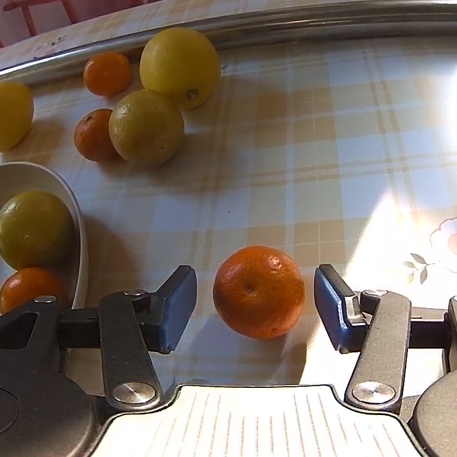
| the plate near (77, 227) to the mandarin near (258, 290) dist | 0.13 m. |
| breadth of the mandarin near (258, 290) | 0.03 m. |
